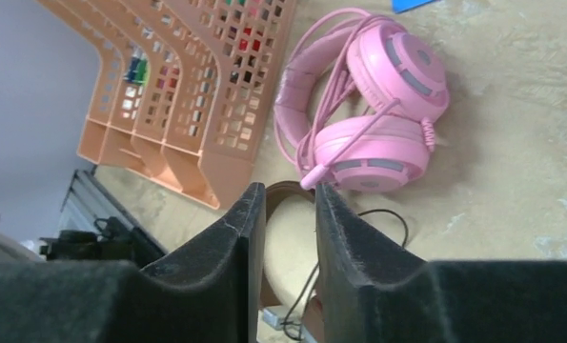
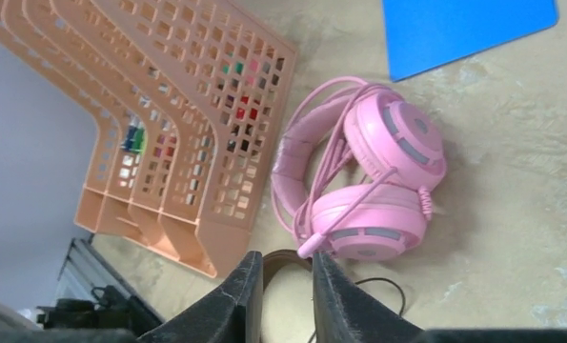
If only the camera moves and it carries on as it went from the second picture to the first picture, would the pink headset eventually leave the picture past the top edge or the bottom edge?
The top edge.
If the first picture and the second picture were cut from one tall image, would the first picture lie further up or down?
Down.
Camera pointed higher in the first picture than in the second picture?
No.
